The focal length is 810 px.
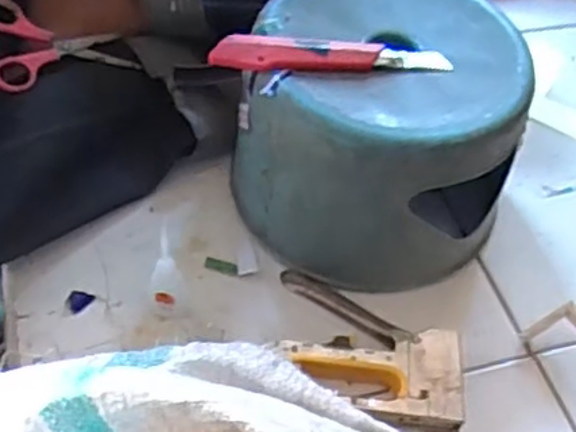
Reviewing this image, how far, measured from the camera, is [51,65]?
27.82 inches

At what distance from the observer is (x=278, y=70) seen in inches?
24.00

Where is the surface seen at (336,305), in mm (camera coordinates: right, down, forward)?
(40, 73, 659)

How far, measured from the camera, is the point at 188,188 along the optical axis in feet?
2.417

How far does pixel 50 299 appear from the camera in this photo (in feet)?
2.144

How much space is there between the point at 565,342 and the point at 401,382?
15.6 centimetres

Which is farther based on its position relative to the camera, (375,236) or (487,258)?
(487,258)

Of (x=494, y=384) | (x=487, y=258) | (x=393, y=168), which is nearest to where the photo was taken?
(x=393, y=168)

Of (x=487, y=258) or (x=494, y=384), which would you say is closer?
(x=494, y=384)

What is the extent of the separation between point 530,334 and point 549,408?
0.061 m

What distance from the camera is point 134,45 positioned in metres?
0.764

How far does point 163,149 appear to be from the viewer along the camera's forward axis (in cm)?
73.5

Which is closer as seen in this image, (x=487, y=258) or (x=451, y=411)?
(x=451, y=411)

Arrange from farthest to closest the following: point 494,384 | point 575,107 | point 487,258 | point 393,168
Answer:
point 575,107 → point 487,258 → point 494,384 → point 393,168

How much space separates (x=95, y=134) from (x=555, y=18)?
0.581 m

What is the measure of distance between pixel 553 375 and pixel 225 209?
12.21 inches

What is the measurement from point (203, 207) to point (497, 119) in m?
0.273

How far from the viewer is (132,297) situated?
668 mm

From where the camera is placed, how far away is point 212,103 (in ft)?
2.439

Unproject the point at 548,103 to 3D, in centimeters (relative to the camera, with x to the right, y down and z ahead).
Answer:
(27.7, -12.0, 86.1)

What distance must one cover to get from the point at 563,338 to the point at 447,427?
0.140 metres

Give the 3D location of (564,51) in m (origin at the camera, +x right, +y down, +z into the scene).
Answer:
(0.312, -0.185, 0.913)

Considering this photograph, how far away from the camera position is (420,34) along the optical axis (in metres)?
0.657
